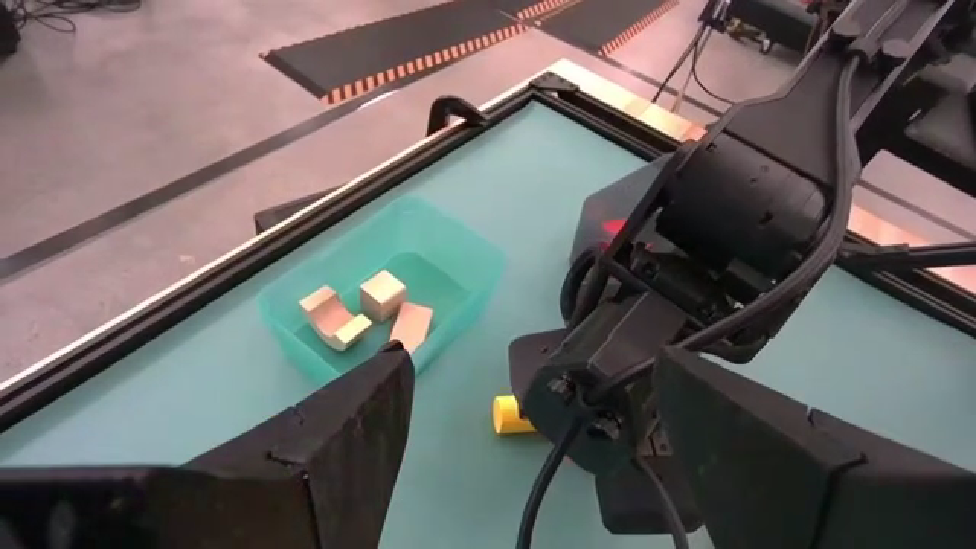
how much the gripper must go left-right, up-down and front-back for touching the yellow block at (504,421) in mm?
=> left by 2 millimeters, down by 185 millimeters and forward by 233 millimeters
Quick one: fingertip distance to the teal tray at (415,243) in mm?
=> 419 millimeters
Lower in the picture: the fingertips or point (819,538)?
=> point (819,538)
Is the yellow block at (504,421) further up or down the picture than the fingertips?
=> down
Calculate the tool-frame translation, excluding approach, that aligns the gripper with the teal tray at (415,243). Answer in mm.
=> left by 92 millimeters and down by 85 millimeters
